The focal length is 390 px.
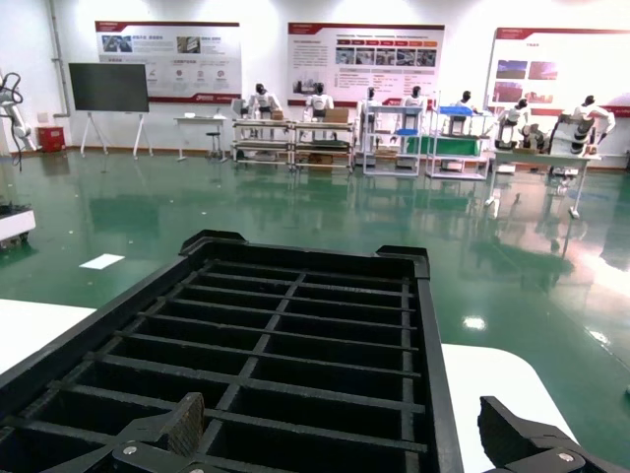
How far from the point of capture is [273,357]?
0.357 m

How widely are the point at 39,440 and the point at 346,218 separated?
3596 millimetres

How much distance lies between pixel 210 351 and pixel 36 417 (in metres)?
0.137

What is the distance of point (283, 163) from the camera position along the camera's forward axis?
6.172 m

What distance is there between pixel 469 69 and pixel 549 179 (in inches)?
83.93

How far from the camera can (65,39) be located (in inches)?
258.00

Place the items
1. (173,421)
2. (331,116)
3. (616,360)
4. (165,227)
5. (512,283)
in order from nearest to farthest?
(173,421)
(616,360)
(512,283)
(165,227)
(331,116)

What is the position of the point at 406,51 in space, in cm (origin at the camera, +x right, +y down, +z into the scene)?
(138.2, -291.0, 596.3)

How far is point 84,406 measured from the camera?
30.6 centimetres

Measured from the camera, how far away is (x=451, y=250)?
3125mm

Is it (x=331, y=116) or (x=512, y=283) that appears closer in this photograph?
(x=512, y=283)

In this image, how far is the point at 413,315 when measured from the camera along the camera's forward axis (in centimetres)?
43.4

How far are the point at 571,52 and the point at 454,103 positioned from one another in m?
1.767

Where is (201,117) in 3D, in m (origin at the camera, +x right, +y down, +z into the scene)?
(-1.986, -2.079, 6.597)

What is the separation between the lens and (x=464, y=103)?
578.1cm

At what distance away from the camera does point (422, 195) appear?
4.815m

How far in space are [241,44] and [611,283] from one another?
19.747 feet

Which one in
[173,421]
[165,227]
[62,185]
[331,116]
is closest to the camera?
[173,421]

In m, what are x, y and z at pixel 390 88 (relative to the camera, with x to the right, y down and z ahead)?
(1.169, -2.409, 6.147)

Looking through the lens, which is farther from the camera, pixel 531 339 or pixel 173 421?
pixel 531 339

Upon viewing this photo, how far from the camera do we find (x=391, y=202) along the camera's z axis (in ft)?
14.486

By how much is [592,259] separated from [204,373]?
352.4 cm

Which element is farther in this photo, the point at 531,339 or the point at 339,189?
the point at 339,189
